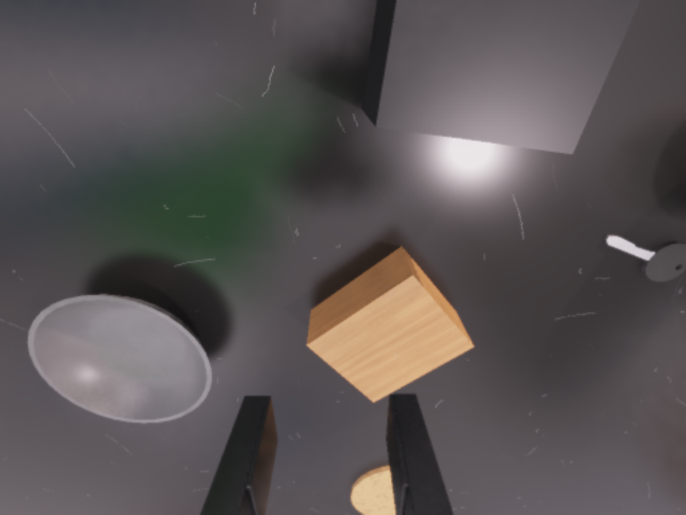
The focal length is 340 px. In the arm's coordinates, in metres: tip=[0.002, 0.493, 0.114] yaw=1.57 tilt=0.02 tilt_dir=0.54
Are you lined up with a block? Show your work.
Block: pixel (386, 327)
Spot straight below the gripper: (333, 252)
Error right in the picture ≈ 0.028 m
Error up in the picture ≈ -0.030 m
Picture right, in the arm's axes = (cos(yaw), sin(yaw)) = (cos(1.57), sin(1.57)) = (0.001, 1.000)
Picture up, in the arm's axes = (-sin(yaw), cos(yaw)) = (-1.000, 0.001)
Move = error right · picture right + error up · picture up = 0.028 · (0.001, 1.000) + (-0.030) · (-1.000, 0.001) = (0.030, 0.028) m
Goal = tip + move = (0.002, 0.493) + (0.030, 0.028) = (0.032, 0.521) m
Length of the move = √(0.030² + 0.028²) = 0.041 m
Lined up (within 0.02 m)? 0.041 ≥ 0.02, so no
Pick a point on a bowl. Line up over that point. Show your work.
Bowl: pixel (121, 358)
Spot straight below the gripper: (333, 252)
Error right in the picture ≈ -0.149 m
Error up in the picture ≈ -0.076 m
Picture right, in the arm's axes = (cos(yaw), sin(yaw)) = (cos(1.57), sin(1.57)) = (0.001, 1.000)
Picture up, in the arm's axes = (-sin(yaw), cos(yaw)) = (-1.000, 0.001)
Move = error right · picture right + error up · picture up = -0.149 · (0.001, 1.000) + (-0.076) · (-1.000, 0.001) = (0.076, -0.149) m
Goal = tip + move = (0.002, 0.493) + (0.076, -0.149) = (0.078, 0.344) m
Length of the move = √(0.076² + (-0.149)²) = 0.167 m
Already lined up (within 0.02 m)? 0.167 ≥ 0.02, so no
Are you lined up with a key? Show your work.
Key: pixel (655, 260)
Spot straight below the gripper: (333, 252)
Error right in the picture ≈ 0.193 m
Error up in the picture ≈ -0.008 m
Picture right, in the arm's axes = (cos(yaw), sin(yaw)) = (cos(1.57), sin(1.57)) = (0.001, 1.000)
Picture up, in the arm's axes = (-sin(yaw), cos(yaw)) = (-1.000, 0.001)
Move = error right · picture right + error up · picture up = 0.193 · (0.001, 1.000) + (-0.008) · (-1.000, 0.001) = (0.008, 0.193) m
Goal = tip + move = (0.002, 0.493) + (0.008, 0.193) = (0.010, 0.686) m
Length of the move = √(0.008² + 0.193²) = 0.193 m
Lined up (within 0.02 m)? 0.193 ≥ 0.02, so no
